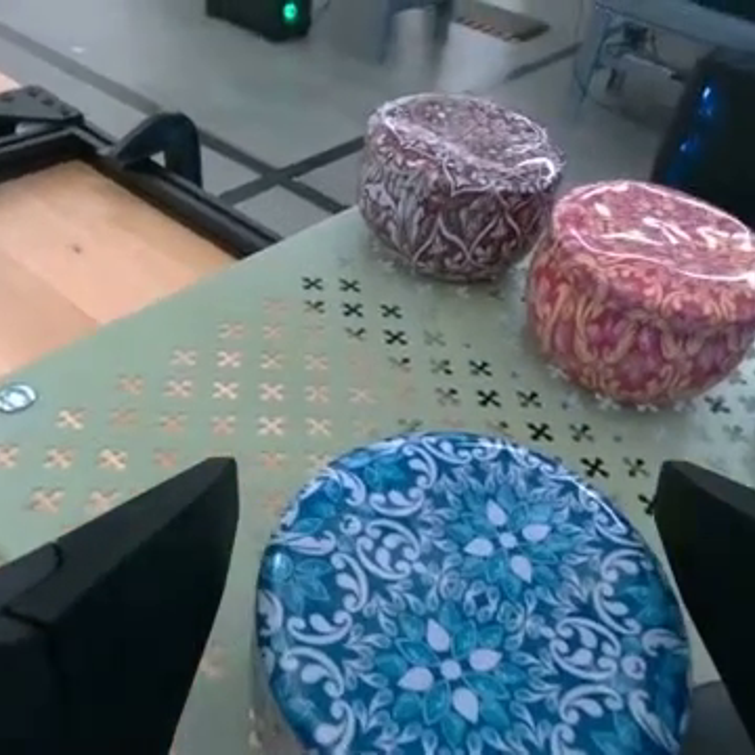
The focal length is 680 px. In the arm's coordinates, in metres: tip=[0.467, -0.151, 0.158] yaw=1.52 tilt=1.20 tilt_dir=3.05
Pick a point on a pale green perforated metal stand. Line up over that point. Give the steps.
Pale green perforated metal stand: at (143, 399)
Where the gripper would land: (457, 488)
Error right in the image ≈ -0.065 m
Error up in the image ≈ 0.047 m
Image right, in the arm's axes = (cos(yaw), sin(yaw)) = (cos(1.52), sin(1.52)) = (0.051, 0.999)
Image up, in the arm's axes = (-sin(yaw), cos(yaw)) = (-0.999, 0.051)
Move = error right × image right + error up × image up = -0.065 × (0.051, 0.999) + 0.047 × (-0.999, 0.051) = (-0.050, -0.063) m
New position = tip + move = (0.467, -0.151) + (-0.050, -0.063) = (0.417, -0.214) m
Distance to move = √((-0.050)² + (-0.063)²) = 0.080 m
Lined up to begin with (within 0.02 m)? 0.080 ≥ 0.02, so no
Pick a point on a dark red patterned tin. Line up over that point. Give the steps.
Dark red patterned tin: at (458, 179)
Where the gripper would land: (457, 488)
Error right in the image ≈ 0.008 m
Error up in the image ≈ 0.107 m
Image right, in the arm's axes = (cos(yaw), sin(yaw)) = (cos(1.52), sin(1.52)) = (0.051, 0.999)
Image up, in the arm's axes = (-sin(yaw), cos(yaw)) = (-0.999, 0.051)
Move = error right × image right + error up × image up = 0.008 × (0.051, 0.999) + 0.107 × (-0.999, 0.051) = (-0.106, 0.013) m
New position = tip + move = (0.467, -0.151) + (-0.106, 0.013) = (0.361, -0.138) m
Distance to move = √((-0.106)² + 0.013²) = 0.107 m
Lined up to begin with (within 0.02 m)? 0.107 ≥ 0.02, so no
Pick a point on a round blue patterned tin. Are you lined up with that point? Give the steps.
Round blue patterned tin: at (468, 588)
Where the gripper would land: (457, 488)
Error right in the image ≈ -0.001 m
Error up in the image ≈ -0.022 m
Image right, in the arm's axes = (cos(yaw), sin(yaw)) = (cos(1.52), sin(1.52)) = (0.051, 0.999)
Image up, in the arm's axes = (-sin(yaw), cos(yaw)) = (-0.999, 0.051)
Move = error right × image right + error up × image up = -0.001 × (0.051, 0.999) + (-0.022) × (-0.999, 0.051) = (0.022, -0.002) m
New position = tip + move = (0.467, -0.151) + (0.022, -0.002) = (0.489, -0.153) m
Distance to move = √(0.022² + (-0.002)²) = 0.022 m
Lined up (within 0.02 m)? 0.022 ≥ 0.02, so no
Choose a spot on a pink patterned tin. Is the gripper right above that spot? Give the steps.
Pink patterned tin: at (646, 284)
Where the gripper would land: (457, 488)
Error right in the image ≈ 0.054 m
Error up in the image ≈ 0.073 m
Image right, in the arm's axes = (cos(yaw), sin(yaw)) = (cos(1.52), sin(1.52)) = (0.051, 0.999)
Image up, in the arm's axes = (-sin(yaw), cos(yaw)) = (-0.999, 0.051)
Move = error right × image right + error up × image up = 0.054 × (0.051, 0.999) + 0.073 × (-0.999, 0.051) = (-0.070, 0.058) m
New position = tip + move = (0.467, -0.151) + (-0.070, 0.058) = (0.397, -0.093) m
Distance to move = √((-0.070)² + 0.058²) = 0.091 m
Lined up (within 0.02 m)? 0.091 ≥ 0.02, so no
